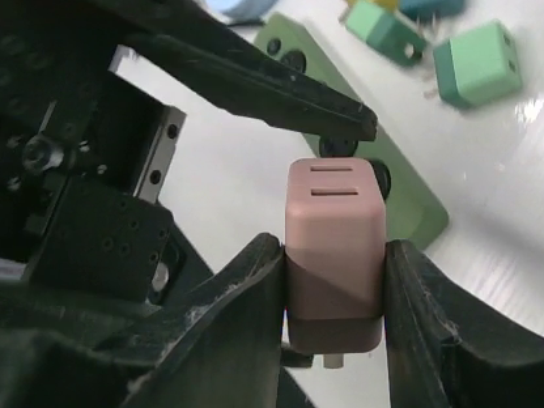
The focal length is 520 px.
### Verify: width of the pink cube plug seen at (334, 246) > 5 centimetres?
nope

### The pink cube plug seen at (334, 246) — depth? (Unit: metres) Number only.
0.128

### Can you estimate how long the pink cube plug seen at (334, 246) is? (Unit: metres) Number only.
0.057

